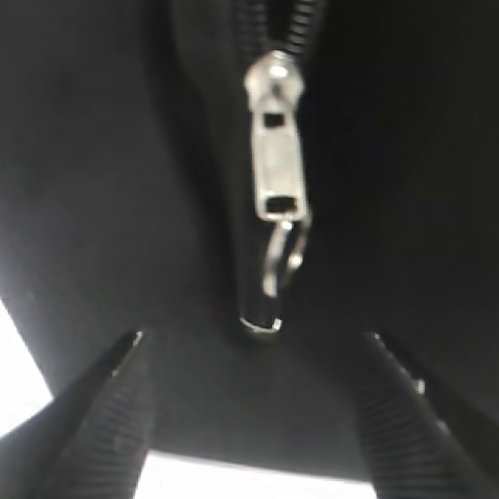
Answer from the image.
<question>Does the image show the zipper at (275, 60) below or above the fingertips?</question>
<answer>In the image, the zipper at (275, 60) is above the fingertips.</answer>
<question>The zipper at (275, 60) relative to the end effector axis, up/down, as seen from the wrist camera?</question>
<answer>Moving 68mm up aligns it.</answer>
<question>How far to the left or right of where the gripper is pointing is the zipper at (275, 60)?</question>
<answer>For the zipper at (275, 60): 3mm to the right.</answer>
